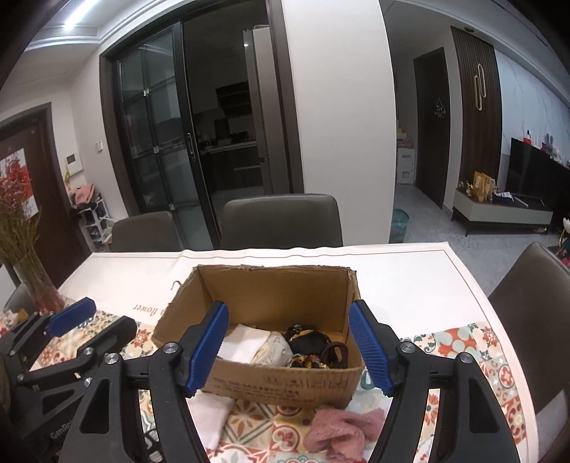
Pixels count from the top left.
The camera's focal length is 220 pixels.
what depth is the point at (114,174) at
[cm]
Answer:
138.2 centimetres
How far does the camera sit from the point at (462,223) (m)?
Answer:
1.913 metres
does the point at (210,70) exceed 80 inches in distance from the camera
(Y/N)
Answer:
Y
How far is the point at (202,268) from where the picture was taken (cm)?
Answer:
31.7 centimetres
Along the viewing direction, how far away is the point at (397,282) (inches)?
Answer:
17.6 inches
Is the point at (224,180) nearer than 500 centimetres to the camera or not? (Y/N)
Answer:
Y
